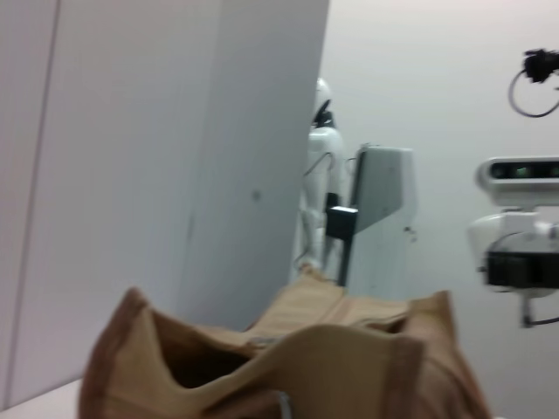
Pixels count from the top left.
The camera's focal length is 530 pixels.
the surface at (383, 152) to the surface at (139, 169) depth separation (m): 1.3
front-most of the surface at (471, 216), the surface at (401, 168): surface at (401, 168)
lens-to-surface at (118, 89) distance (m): 0.7
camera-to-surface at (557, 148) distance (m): 2.4
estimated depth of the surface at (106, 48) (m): 0.7
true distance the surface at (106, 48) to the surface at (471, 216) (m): 2.2
